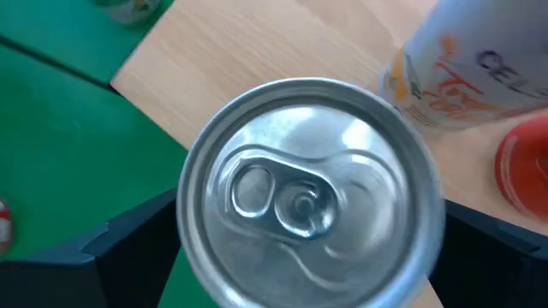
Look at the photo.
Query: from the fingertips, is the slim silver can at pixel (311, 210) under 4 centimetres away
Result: yep
